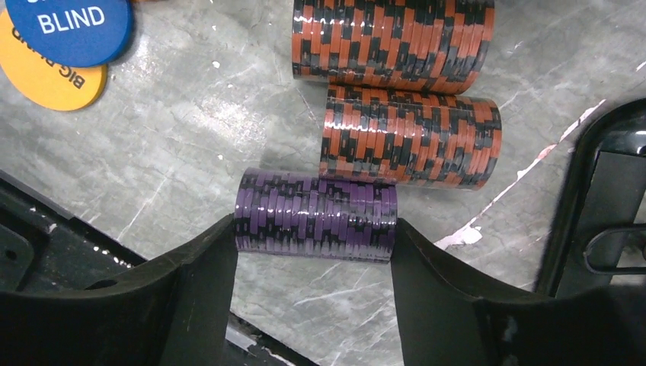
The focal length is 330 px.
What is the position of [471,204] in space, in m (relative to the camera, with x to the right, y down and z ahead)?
(0.075, 0.012, 0.172)

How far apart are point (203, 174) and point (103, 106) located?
0.057 metres

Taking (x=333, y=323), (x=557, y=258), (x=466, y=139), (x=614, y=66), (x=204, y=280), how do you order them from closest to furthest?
(x=204, y=280)
(x=466, y=139)
(x=614, y=66)
(x=557, y=258)
(x=333, y=323)

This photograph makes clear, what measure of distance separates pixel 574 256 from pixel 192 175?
0.196 metres

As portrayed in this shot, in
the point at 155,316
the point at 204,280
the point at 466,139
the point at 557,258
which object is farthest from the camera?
the point at 557,258

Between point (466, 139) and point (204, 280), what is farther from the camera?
point (466, 139)

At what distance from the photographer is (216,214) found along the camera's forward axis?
0.589ft

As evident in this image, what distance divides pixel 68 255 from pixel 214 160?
0.360 ft

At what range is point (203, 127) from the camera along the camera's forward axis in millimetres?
162

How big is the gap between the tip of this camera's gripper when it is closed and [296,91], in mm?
62

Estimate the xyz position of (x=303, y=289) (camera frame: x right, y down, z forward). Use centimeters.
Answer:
(-1.5, 6.4, 19.5)

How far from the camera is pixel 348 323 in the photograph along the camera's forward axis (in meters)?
0.203

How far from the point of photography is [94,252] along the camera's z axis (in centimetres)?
18.9

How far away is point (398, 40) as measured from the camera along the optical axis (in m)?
0.110

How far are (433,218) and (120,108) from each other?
16.8cm

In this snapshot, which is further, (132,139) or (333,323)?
(333,323)

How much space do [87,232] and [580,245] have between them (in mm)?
261

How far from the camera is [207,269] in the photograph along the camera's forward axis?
10.0 cm

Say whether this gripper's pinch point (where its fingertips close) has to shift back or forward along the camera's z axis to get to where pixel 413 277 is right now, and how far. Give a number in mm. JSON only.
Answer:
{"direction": "back", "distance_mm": 48}

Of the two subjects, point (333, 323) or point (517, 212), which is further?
point (333, 323)

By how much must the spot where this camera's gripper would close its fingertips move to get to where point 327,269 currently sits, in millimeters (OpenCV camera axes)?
(5, 32, 40)

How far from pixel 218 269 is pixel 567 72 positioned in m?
0.169

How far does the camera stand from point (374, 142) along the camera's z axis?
0.402 ft

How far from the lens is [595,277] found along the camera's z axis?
161mm

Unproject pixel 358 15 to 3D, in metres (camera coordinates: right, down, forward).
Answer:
(0.010, -0.054, 0.108)

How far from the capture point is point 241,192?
0.137 m

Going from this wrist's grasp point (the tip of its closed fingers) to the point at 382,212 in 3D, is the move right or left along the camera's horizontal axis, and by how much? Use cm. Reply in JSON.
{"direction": "right", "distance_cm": 2.7}
